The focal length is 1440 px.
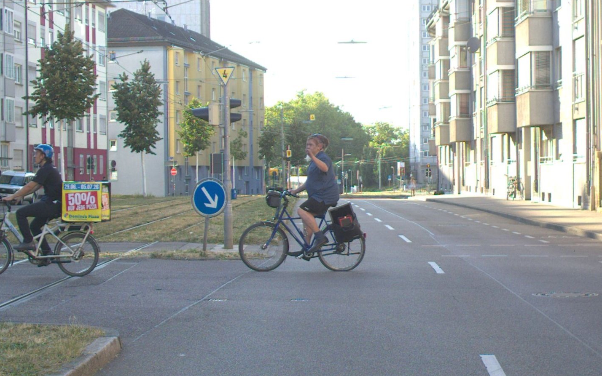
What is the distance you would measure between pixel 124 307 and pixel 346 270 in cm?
655

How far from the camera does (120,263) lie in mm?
22416

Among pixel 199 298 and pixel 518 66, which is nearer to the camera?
pixel 199 298

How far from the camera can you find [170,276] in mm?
20046

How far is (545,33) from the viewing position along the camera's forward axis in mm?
53322

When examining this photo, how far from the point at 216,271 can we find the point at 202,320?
708cm

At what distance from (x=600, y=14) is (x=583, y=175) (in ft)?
20.9

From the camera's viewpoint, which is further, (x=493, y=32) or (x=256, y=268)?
(x=493, y=32)

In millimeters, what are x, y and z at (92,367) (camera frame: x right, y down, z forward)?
(-1445, 1240, 10061)

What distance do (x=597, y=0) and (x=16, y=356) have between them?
125ft

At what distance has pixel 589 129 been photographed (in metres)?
49.2

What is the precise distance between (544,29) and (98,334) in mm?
43328

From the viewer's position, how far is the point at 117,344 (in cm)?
1142

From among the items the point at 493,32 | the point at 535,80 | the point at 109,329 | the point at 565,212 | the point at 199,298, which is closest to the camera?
the point at 109,329

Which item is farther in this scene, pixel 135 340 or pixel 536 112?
pixel 536 112

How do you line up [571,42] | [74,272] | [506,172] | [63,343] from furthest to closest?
1. [506,172]
2. [571,42]
3. [74,272]
4. [63,343]

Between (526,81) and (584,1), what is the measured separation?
13805 mm

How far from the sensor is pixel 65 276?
1973 centimetres

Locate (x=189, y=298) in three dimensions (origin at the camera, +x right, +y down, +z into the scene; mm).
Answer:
(-1286, 1270, 16755)

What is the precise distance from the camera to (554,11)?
53.5m

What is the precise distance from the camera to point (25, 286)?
59.4ft

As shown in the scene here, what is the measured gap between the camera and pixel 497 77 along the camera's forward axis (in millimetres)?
74161

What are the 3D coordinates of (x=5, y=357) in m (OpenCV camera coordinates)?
(-2.13, 1.22, 10.45)
